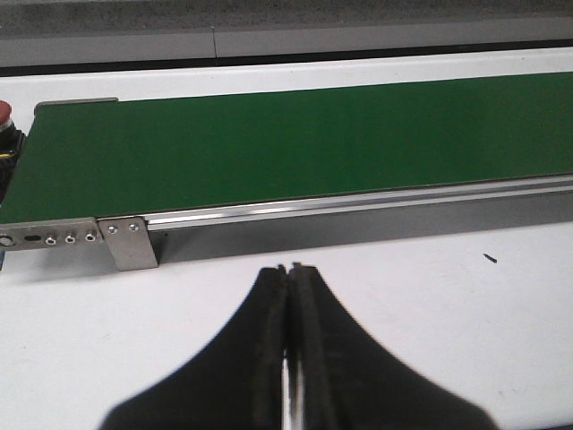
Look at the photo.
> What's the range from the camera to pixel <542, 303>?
~371 mm.
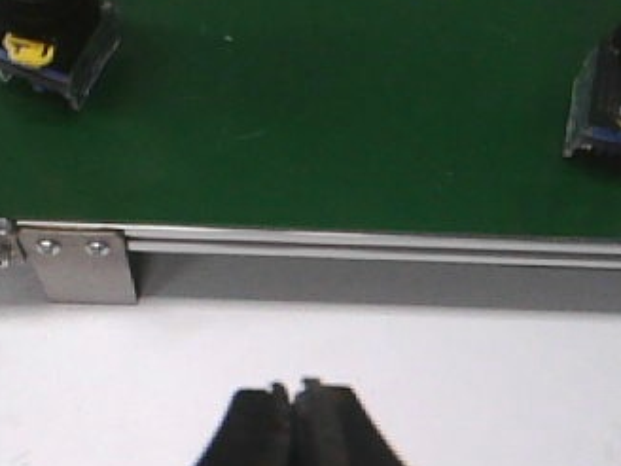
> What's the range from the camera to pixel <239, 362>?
~348 mm.
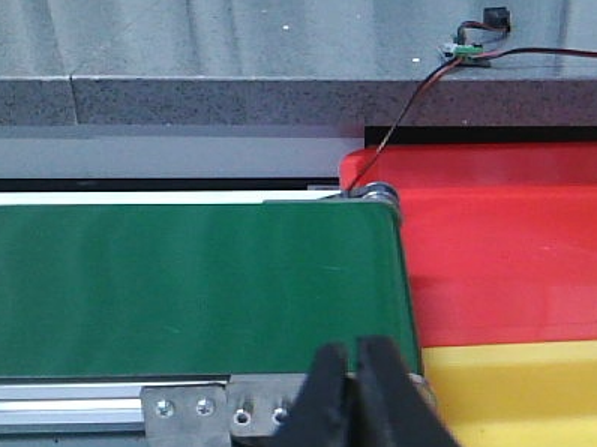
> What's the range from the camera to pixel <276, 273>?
~358 mm.
